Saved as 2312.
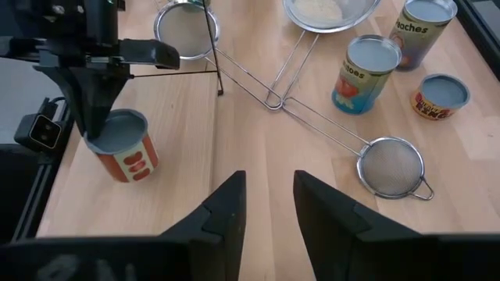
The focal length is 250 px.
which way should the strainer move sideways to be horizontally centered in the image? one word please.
left
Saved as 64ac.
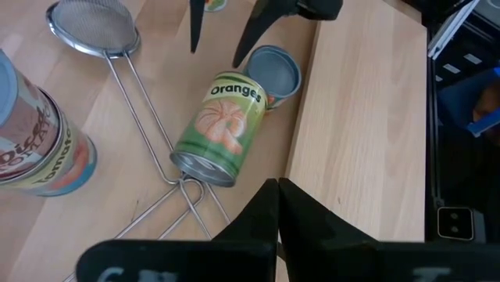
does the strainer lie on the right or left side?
left
